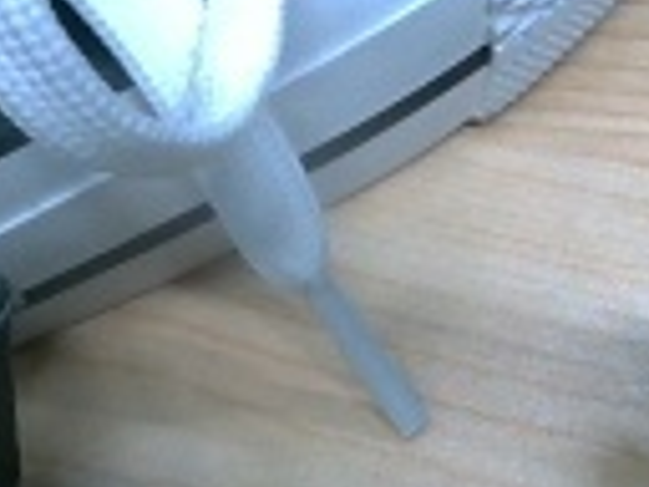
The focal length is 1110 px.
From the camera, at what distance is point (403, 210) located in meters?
0.126

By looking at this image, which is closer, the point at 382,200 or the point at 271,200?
the point at 271,200

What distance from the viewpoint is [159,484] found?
0.353 feet

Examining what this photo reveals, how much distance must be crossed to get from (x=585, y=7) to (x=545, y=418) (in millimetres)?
49

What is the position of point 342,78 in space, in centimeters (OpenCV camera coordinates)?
(0.2, -1.6, 11.0)

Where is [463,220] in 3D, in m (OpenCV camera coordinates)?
(0.015, -0.002, 0.125)

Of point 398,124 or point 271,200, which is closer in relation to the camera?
point 271,200

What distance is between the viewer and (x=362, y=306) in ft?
0.390

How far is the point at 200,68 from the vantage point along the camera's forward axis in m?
0.087

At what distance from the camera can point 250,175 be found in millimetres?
99

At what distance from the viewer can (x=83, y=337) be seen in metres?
0.117

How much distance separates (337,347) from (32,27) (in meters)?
0.053

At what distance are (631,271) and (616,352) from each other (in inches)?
0.41

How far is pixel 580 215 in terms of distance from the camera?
0.126 m

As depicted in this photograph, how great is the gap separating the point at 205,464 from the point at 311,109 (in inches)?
1.45

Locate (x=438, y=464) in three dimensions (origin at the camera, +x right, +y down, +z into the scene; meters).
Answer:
(0.011, 0.022, 0.110)

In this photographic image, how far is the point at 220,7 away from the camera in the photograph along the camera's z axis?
89 millimetres

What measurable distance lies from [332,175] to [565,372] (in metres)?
0.032

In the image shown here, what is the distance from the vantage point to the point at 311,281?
108 mm
